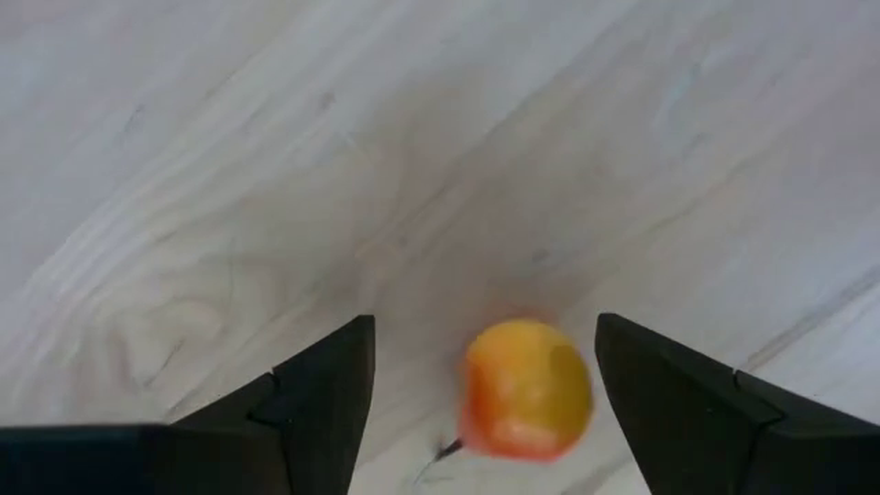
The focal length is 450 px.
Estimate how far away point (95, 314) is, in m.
0.109
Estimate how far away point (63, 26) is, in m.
0.092
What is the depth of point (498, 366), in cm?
9.9
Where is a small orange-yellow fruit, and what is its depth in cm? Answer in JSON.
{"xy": [524, 389], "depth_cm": 9.6}
